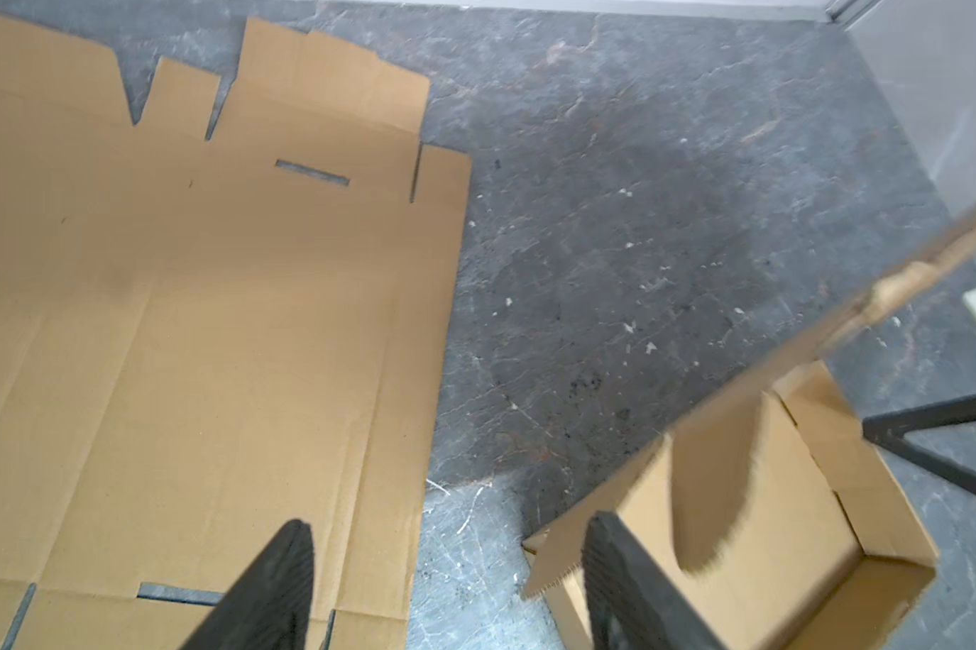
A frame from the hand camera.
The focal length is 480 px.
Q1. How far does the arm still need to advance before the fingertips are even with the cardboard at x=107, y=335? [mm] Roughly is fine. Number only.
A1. 198

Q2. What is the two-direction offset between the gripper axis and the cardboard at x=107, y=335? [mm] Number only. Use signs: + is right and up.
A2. [-216, -82]

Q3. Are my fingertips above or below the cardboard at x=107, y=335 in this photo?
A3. below

